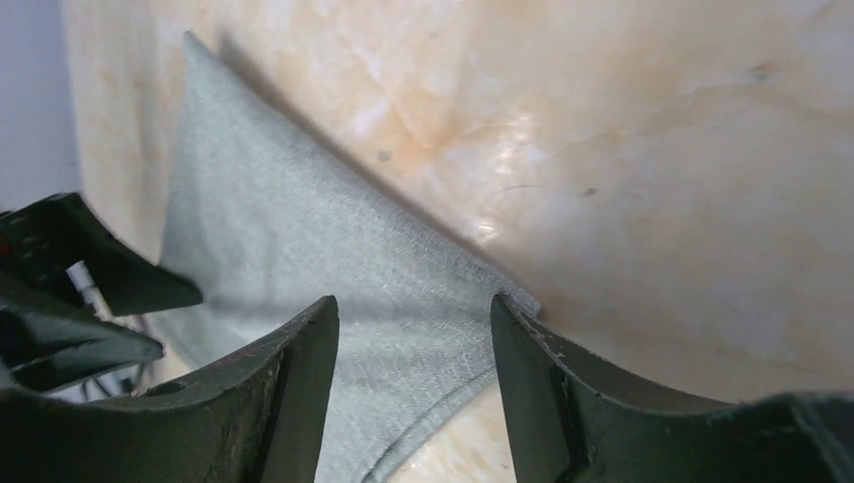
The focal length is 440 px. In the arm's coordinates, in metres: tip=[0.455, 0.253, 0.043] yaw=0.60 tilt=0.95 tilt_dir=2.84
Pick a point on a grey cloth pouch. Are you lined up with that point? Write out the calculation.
Grey cloth pouch: pixel (286, 235)
Spot straight below the gripper: (453, 291)
Gap right in the image ≈ -0.117 m
Gap up in the image ≈ 0.008 m
Image right, in the arm's axes = (cos(yaw), sin(yaw)) = (cos(0.60), sin(0.60)) = (0.825, 0.565)
Image up, in the arm's axes = (-sin(yaw), cos(yaw)) = (-0.565, 0.825)
Move = gap right × image right + gap up × image up = -0.117 × (0.825, 0.565) + 0.008 × (-0.565, 0.825) = (-0.101, -0.060) m
Target = tip + move = (0.455, 0.253) + (-0.101, -0.060) = (0.354, 0.193) m
Length of the move = √((-0.101)² + (-0.060)²) = 0.117 m
Lined up (within 0.02 m)? 0.117 ≥ 0.02, so no
